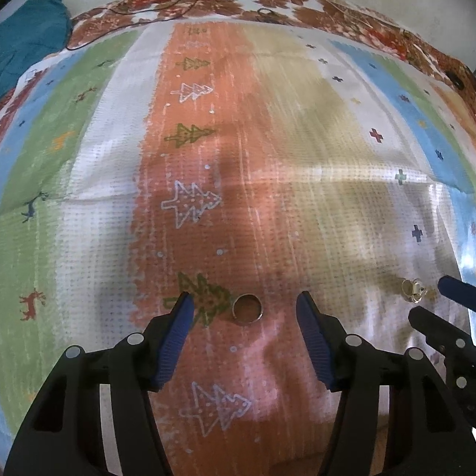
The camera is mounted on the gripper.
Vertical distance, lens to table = 5.5 inches
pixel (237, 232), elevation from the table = 0.0 inches
